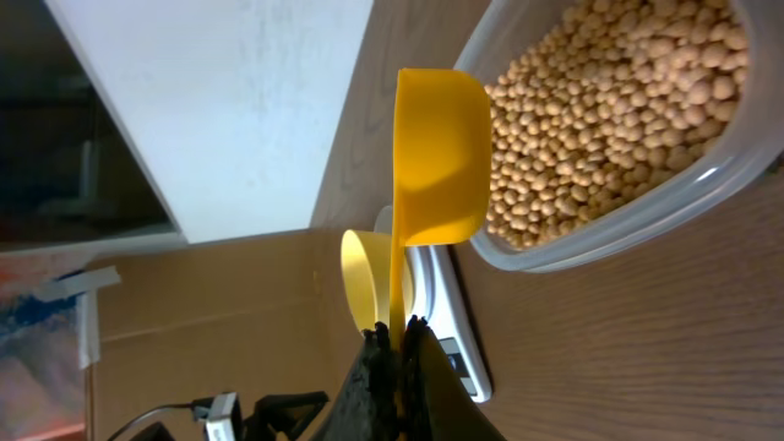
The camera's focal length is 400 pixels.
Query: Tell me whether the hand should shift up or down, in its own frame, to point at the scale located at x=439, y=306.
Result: down
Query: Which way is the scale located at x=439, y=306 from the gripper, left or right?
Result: right
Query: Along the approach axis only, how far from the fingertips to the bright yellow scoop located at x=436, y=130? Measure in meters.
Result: around 0.039 meters
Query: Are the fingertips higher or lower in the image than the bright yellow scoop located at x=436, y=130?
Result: lower
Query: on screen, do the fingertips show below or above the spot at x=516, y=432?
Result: above
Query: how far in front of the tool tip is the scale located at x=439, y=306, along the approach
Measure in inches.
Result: around 9.8 inches
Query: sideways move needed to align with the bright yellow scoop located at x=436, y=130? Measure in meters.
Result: 0.013 meters to the right
